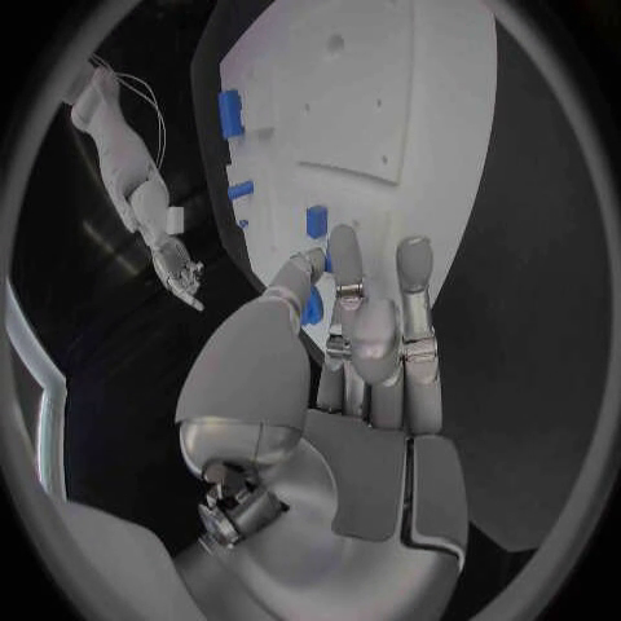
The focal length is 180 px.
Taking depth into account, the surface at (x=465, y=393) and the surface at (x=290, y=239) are 25.2 centimetres apart.
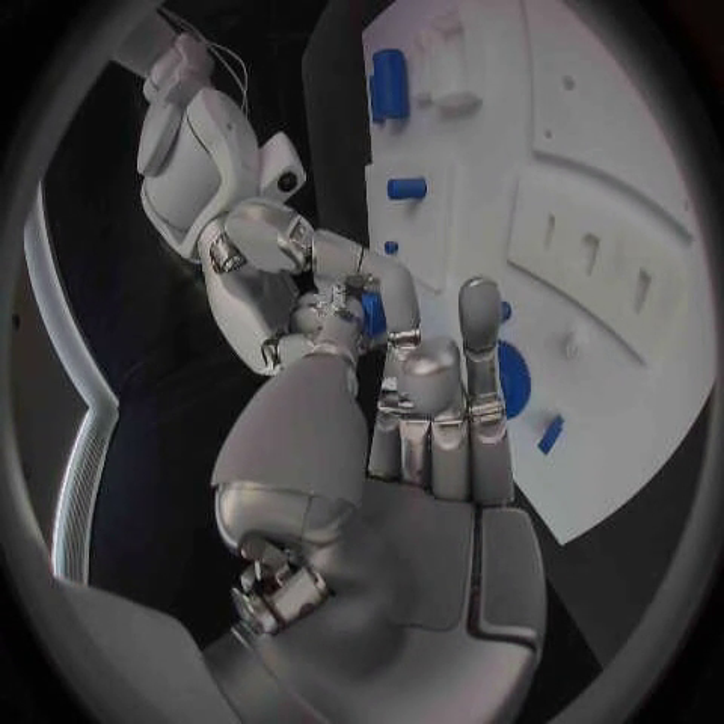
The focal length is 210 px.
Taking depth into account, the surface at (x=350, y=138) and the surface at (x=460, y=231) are 24.7 centimetres apart.
